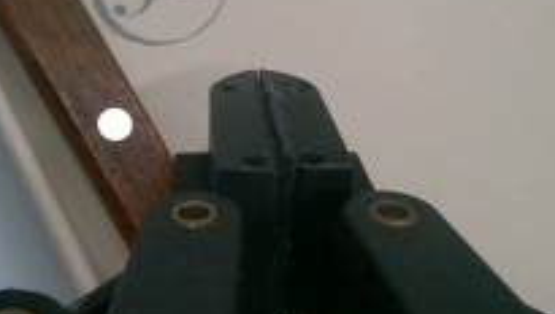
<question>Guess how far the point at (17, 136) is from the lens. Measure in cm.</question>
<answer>9.5 centimetres</answer>
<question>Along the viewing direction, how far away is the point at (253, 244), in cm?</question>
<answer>8.2 centimetres</answer>
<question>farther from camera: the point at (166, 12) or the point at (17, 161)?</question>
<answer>the point at (166, 12)</answer>
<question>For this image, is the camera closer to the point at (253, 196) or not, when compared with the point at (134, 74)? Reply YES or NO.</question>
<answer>YES</answer>
